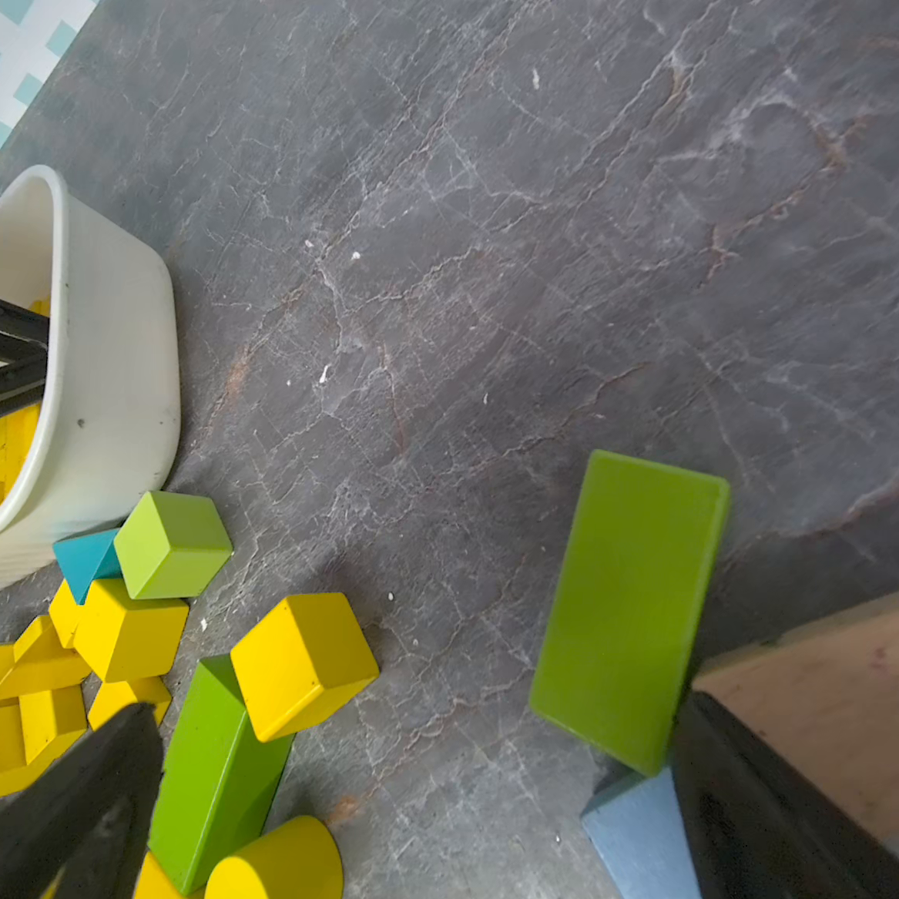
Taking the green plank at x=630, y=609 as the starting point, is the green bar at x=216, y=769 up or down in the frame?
down

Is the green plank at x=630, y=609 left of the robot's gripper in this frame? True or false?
false

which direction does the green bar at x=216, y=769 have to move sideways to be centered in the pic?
right

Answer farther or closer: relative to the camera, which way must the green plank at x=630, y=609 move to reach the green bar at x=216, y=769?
farther

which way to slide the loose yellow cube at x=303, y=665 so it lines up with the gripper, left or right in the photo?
right

